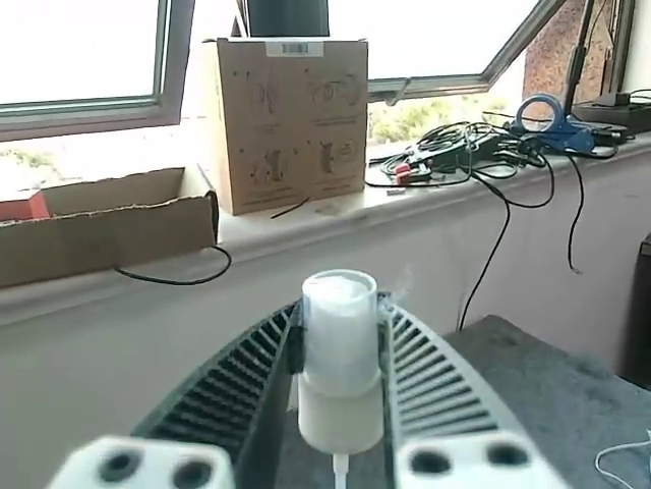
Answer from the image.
To pick up the carton, how wide is it across? Answer in mm. A rough figure will do.

Approx. 191 mm.

What's the camera's distance to the carton? Answer in mm. A rough figure will do.

Approx. 514 mm.

